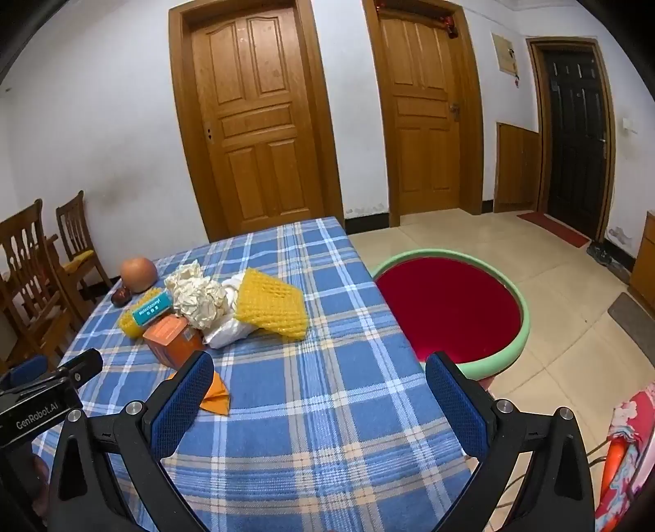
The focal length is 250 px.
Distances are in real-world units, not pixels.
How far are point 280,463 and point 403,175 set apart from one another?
2.109 meters

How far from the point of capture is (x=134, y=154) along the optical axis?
120.2 cm

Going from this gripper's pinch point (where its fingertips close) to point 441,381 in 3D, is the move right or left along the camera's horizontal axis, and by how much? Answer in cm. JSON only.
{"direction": "right", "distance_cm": 4.8}

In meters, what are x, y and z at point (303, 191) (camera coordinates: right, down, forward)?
(-0.142, -0.666, 1.828)

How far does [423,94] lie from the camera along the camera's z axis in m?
1.519

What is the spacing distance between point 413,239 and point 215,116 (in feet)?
5.468

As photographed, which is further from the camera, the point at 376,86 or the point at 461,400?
the point at 376,86

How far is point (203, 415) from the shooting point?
0.186 m

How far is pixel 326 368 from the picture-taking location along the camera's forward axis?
0.730ft

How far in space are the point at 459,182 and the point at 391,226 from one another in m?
0.907

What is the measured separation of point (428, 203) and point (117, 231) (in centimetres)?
259.2

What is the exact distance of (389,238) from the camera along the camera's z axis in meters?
1.707

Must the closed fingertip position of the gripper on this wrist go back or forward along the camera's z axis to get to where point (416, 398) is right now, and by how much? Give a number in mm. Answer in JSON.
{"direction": "forward", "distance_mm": 50}

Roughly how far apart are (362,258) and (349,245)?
3.721 feet

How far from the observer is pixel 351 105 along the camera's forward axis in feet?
4.446

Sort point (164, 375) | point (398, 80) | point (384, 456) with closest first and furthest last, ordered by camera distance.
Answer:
point (384, 456) → point (164, 375) → point (398, 80)

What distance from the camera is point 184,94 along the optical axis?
3.648ft

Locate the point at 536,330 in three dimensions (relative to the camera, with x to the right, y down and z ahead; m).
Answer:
(0.941, 0.219, 0.801)

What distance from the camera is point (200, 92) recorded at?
50.38 inches

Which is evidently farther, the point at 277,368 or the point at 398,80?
the point at 398,80

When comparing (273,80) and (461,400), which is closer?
(461,400)

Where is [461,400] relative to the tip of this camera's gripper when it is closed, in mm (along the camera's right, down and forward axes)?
(47, 6, -58)

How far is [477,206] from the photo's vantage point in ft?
6.255

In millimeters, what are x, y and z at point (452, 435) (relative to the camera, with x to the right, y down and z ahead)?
(98, 116, 144)

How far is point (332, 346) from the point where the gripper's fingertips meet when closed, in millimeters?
119

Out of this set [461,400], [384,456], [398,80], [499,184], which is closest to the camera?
[461,400]

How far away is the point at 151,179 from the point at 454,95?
2.479 metres
